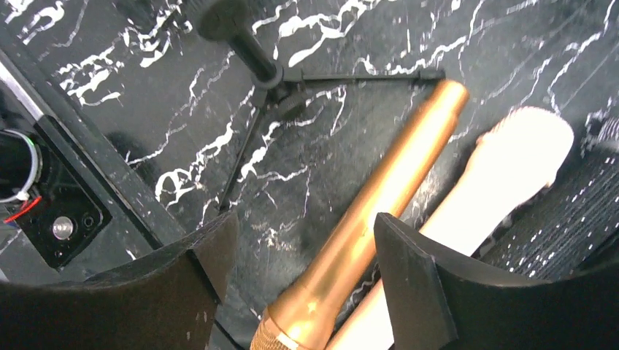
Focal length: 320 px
straight-line distance the surface at [378, 195] to the surface at [82, 31]: 316 mm
the surface at [442, 26] depth: 244 mm
the surface at [560, 309] camera range: 43 mm
the surface at [82, 31] depth value: 299 mm
